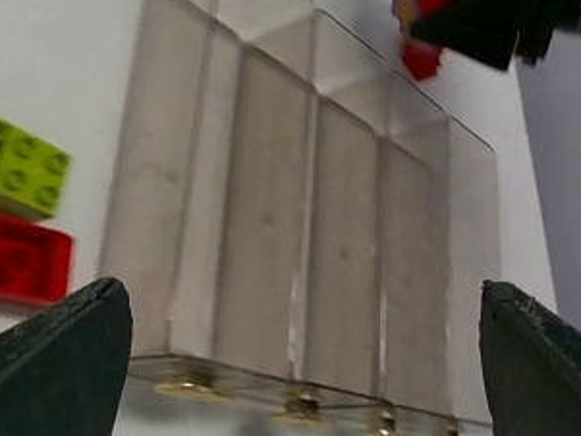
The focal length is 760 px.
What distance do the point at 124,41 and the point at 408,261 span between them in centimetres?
25.3

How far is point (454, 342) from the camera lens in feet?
1.79

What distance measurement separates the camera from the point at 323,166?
531 mm

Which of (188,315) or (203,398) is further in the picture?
(188,315)

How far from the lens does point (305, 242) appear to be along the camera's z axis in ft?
1.64

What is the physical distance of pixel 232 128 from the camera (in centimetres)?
46.6

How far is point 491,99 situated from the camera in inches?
30.76

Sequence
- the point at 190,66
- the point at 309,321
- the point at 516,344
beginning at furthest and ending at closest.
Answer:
the point at 309,321
the point at 190,66
the point at 516,344

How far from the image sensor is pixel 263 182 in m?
0.48

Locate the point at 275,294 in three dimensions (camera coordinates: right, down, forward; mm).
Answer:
(-9, 47, 468)

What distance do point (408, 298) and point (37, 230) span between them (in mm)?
286

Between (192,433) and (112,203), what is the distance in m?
0.13

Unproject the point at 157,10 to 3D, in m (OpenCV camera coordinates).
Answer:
(-0.075, -0.117, 0.431)

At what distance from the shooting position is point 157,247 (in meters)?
0.40

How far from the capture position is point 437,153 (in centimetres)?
56.1

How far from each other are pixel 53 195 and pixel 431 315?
0.28 meters

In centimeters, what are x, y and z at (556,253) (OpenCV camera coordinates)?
(31.3, 4.2, 87.4)

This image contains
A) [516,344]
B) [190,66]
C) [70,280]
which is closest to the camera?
[516,344]

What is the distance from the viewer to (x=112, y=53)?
1.332 feet

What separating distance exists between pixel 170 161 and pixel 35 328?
0.987 ft

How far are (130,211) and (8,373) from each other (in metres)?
0.30

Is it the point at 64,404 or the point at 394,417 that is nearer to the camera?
the point at 64,404

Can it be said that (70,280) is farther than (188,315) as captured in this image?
No
